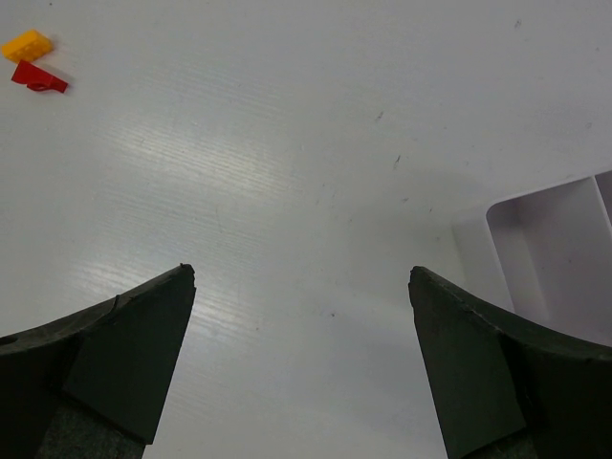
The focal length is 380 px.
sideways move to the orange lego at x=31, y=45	left by 22 cm
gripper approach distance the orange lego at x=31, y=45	22 cm
